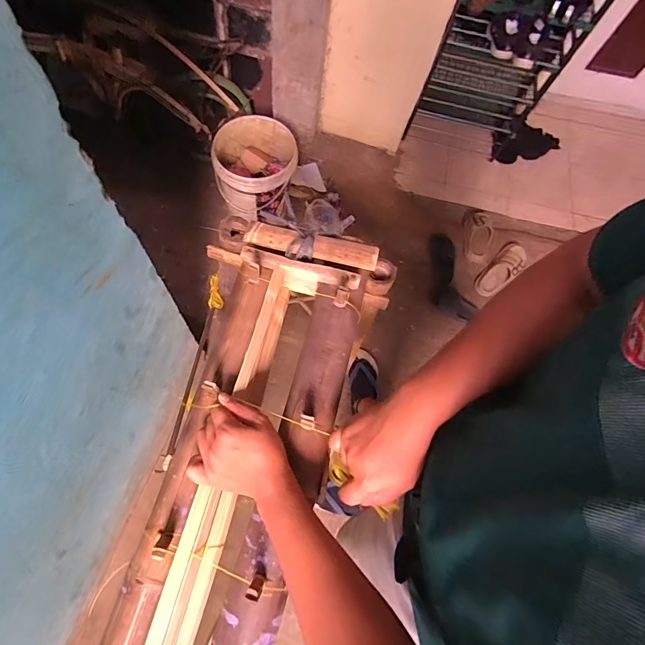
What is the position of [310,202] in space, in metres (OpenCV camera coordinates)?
(-0.060, -0.548, 1.721)

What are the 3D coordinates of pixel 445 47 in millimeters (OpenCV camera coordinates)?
(505, -1139, 1583)

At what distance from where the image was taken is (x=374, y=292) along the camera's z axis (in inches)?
27.32

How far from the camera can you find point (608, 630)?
0.201 m

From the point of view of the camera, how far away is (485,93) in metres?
1.792

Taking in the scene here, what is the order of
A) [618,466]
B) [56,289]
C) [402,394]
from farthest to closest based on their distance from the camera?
1. [56,289]
2. [402,394]
3. [618,466]

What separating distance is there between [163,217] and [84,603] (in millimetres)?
1459

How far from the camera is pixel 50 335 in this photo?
540 millimetres

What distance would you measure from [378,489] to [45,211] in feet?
1.669

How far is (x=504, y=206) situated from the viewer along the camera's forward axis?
73.26 inches

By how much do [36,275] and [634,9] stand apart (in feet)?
7.702

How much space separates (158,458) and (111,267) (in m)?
0.893

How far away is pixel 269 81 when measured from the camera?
4.955ft

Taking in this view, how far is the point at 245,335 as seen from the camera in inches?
22.29

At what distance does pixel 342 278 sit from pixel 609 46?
83.69 inches

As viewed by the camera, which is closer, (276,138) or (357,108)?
(276,138)

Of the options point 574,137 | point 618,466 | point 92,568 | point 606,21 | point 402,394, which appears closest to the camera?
point 618,466

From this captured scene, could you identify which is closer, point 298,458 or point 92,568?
point 298,458

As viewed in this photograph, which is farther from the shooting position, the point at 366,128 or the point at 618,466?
the point at 366,128

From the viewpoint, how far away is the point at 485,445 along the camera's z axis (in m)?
0.377

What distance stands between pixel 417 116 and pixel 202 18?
3.406ft

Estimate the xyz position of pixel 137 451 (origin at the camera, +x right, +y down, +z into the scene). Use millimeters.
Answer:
(-553, 381, 1127)

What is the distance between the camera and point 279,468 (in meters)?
0.464
